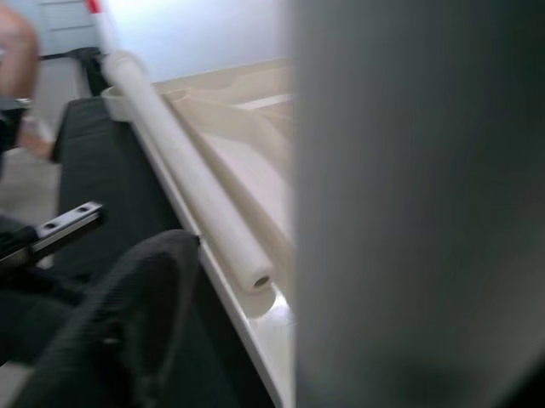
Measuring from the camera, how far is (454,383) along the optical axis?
6.9 cm

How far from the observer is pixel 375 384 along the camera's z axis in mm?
72

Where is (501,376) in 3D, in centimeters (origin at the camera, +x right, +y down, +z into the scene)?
(4.4, 3.4, 6.6)

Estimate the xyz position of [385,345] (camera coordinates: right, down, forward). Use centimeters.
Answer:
(2.0, 2.6, 6.1)

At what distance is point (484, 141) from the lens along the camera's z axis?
0.127ft

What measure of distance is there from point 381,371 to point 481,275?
3.1 cm

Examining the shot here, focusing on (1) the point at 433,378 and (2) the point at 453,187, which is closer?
(2) the point at 453,187

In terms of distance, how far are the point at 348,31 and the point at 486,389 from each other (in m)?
0.072

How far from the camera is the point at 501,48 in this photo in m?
0.036

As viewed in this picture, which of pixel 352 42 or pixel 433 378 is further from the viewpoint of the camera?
pixel 433 378

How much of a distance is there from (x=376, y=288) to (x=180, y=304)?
4.9 centimetres

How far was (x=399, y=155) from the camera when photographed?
0.142ft

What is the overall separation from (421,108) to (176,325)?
7.0 centimetres

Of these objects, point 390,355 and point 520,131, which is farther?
point 390,355

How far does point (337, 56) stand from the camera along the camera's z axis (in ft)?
0.154

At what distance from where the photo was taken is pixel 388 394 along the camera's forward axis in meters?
0.075

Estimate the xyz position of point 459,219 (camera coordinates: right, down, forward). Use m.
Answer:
(0.023, 0.002, 0.043)

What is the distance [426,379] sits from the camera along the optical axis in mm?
69

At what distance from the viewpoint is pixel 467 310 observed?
2.09 inches

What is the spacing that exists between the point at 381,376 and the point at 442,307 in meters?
0.026

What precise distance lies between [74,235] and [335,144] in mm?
164
